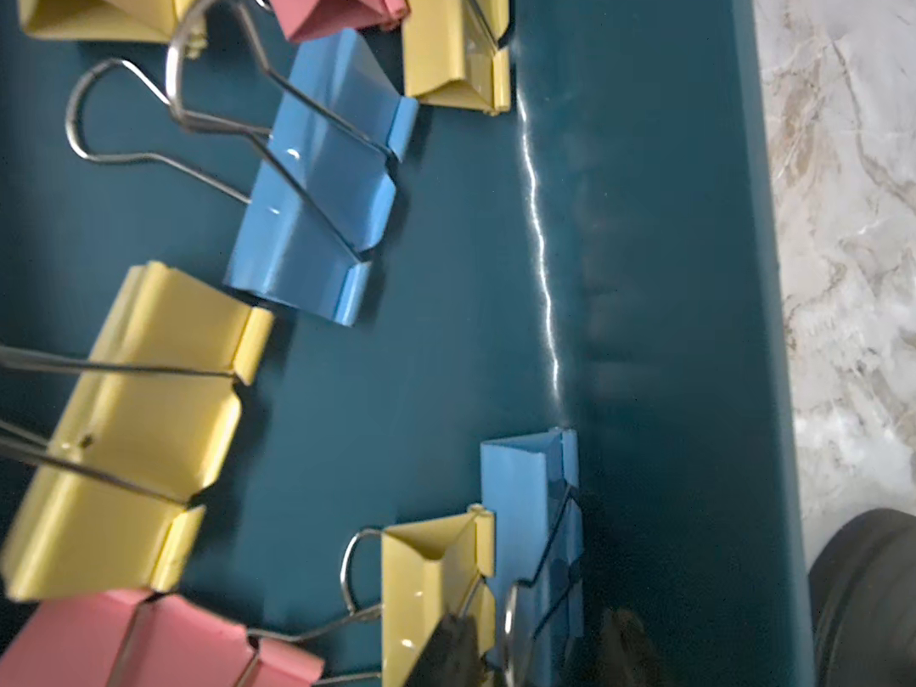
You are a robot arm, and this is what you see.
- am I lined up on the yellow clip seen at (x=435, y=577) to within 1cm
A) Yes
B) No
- B
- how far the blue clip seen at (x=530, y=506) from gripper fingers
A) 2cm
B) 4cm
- B
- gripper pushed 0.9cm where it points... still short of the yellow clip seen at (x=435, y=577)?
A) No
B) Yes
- B
